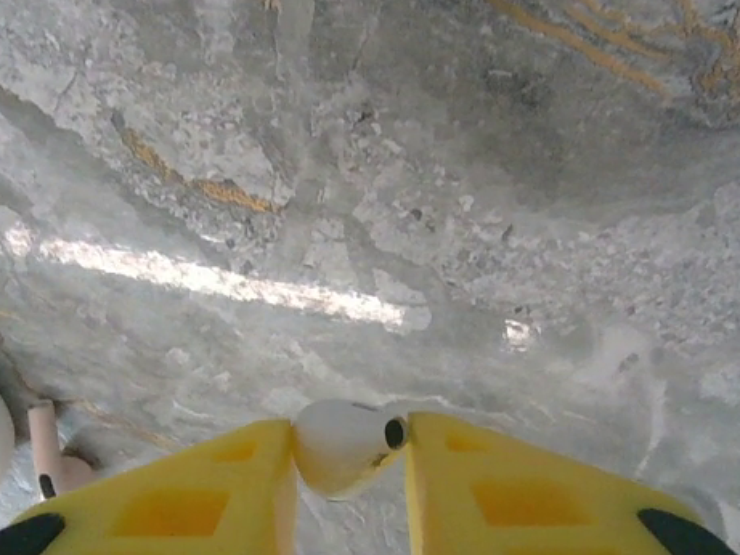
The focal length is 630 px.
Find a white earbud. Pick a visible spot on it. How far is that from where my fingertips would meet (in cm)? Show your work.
Where the fingertips would meet: pixel (351, 446), depth ≈ 9.3 cm
White earbud: pixel (347, 440), depth ≈ 9.0 cm
Forward = object depth − fingertip depth = 9.0 − 9.3 = -0.3 cm
Right of the fingertips ≈ -0.1 cm
Down from the fingertips ≈ -0.2 cm
Total distance = √(forward² + right² + down²) = √((-0.3)² + (-0.1)² + (-0.2)²) = 0.4 cm
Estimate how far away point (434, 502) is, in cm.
6.6
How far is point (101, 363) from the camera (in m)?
0.153
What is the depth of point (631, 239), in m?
0.124
